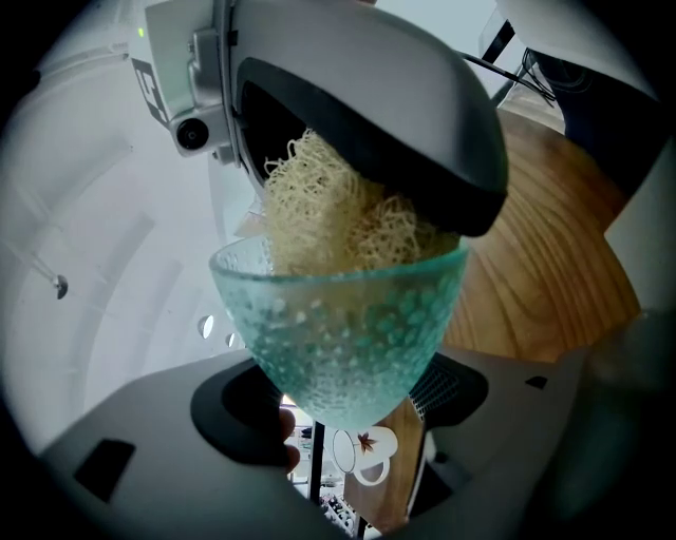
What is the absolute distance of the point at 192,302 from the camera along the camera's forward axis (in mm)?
3097

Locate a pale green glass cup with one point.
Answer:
(343, 339)

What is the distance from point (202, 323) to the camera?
268.6cm

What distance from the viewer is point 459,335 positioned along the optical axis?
0.190 m

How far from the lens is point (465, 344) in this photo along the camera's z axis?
177mm

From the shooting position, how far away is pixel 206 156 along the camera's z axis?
1.230 meters
